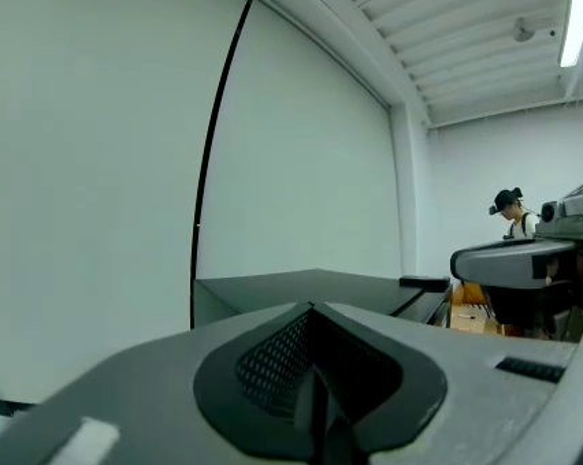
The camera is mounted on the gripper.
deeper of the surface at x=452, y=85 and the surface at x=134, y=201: surface at x=452, y=85
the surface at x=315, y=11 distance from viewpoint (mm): 919
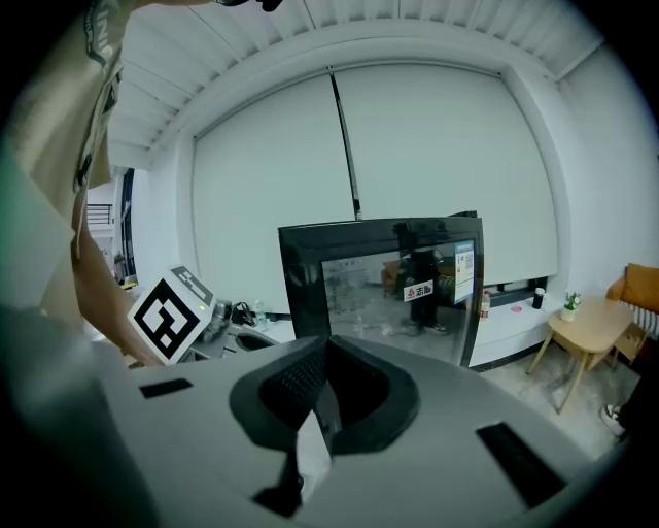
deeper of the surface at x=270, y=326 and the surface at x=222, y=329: surface at x=270, y=326
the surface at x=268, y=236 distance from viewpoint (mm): 1164
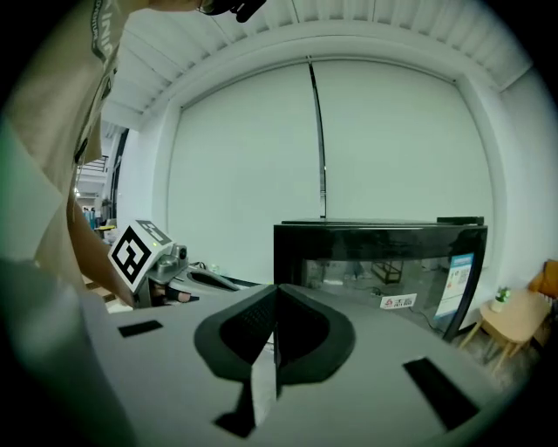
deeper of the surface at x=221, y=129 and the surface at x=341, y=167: surface at x=221, y=129
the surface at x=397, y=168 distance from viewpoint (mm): 692
